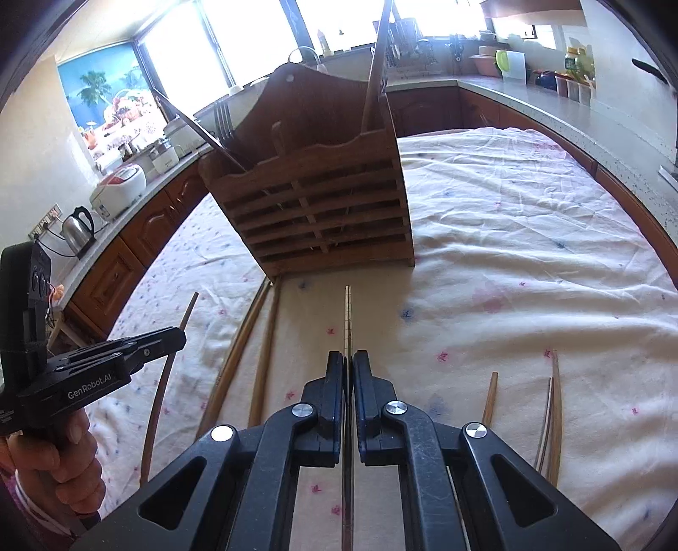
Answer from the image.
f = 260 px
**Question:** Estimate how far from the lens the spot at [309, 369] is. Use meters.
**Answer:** About 0.177 meters from the camera.

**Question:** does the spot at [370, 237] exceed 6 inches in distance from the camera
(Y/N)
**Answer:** Y

